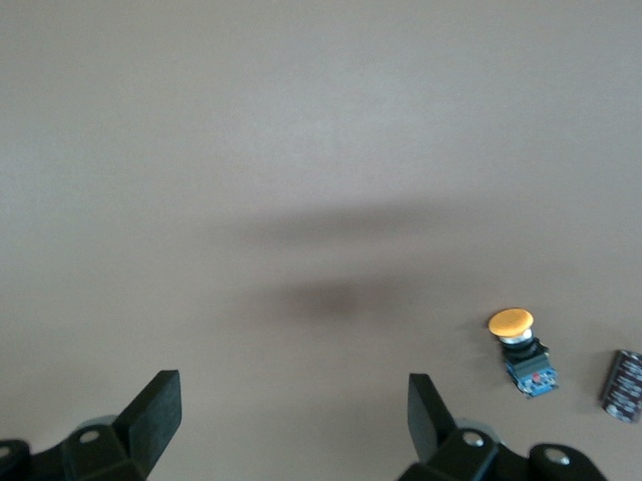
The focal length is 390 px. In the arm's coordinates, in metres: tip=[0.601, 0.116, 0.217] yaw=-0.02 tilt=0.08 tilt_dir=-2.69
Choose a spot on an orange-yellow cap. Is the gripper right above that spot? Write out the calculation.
Orange-yellow cap: at (509, 323)
Where the gripper would land: (325, 269)
Gap right in the image ≈ 0.172 m
Gap up in the image ≈ -0.047 m
Image right, in the arm's axes = (cos(yaw), sin(yaw)) = (cos(-0.02), sin(-0.02)) = (1.000, -0.020)
Image up, in the arm's axes = (-sin(yaw), cos(yaw)) = (0.020, 1.000)
Move = gap right * image right + gap up * image up = 0.172 * (1.000, -0.020) + (-0.047) * (0.020, 1.000) = (0.171, -0.050) m
Target = tip + move = (0.601, 0.116) + (0.171, -0.050) = (0.772, 0.066) m
Distance to move = sqrt(0.171^2 + (-0.050)^2) = 0.178 m
Lined up (within 0.02 m)? 0.178 >= 0.02, so no
